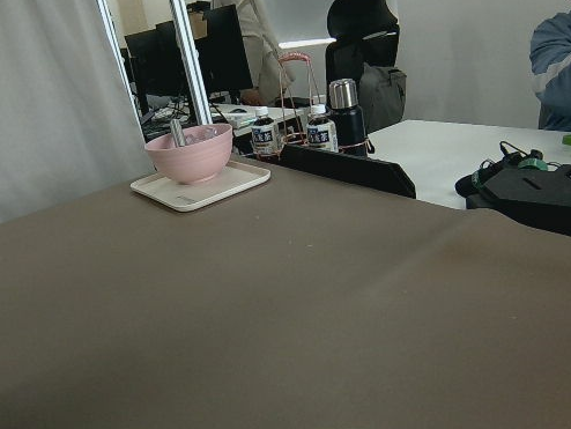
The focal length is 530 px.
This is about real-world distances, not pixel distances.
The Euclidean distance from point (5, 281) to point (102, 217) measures twenty-five centimetres.
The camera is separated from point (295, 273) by seventy centimetres.
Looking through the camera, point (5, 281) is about eighty-five centimetres away.
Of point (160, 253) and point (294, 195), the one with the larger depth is point (294, 195).
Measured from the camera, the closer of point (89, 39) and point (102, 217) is point (102, 217).
